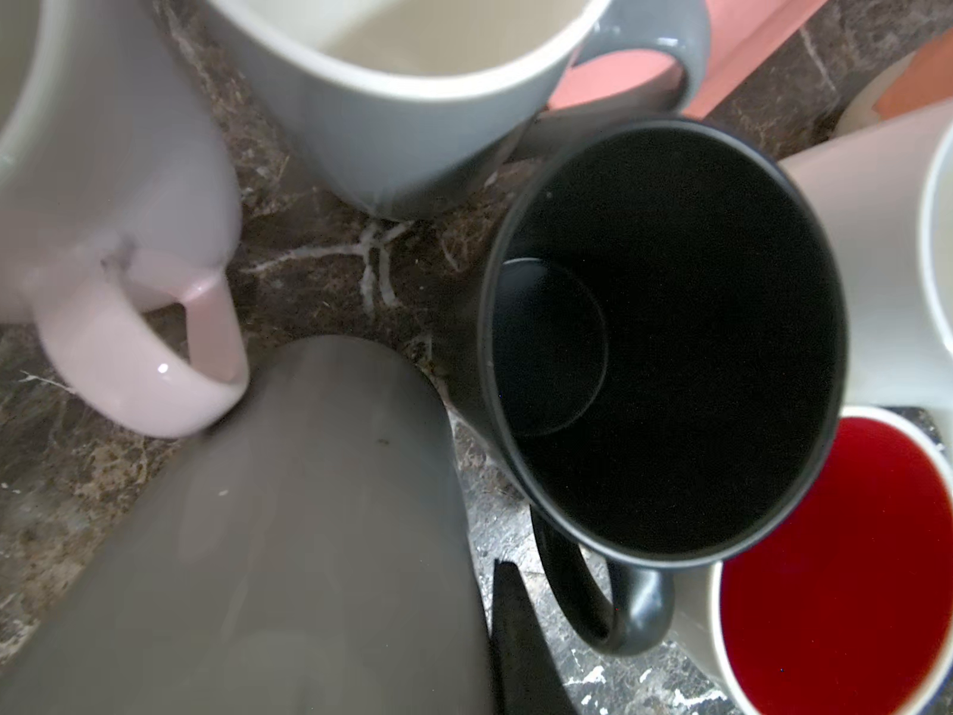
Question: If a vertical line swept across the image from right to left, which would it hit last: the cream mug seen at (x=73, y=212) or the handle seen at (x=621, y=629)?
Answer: the cream mug

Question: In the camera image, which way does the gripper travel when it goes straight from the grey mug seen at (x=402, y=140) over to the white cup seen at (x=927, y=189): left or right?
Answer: right

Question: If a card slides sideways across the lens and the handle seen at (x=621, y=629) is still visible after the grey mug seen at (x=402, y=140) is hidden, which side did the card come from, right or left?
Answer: left

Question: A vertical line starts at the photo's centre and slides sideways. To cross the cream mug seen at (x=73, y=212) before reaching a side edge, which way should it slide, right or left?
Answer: left

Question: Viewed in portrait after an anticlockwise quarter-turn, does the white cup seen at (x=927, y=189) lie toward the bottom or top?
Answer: top

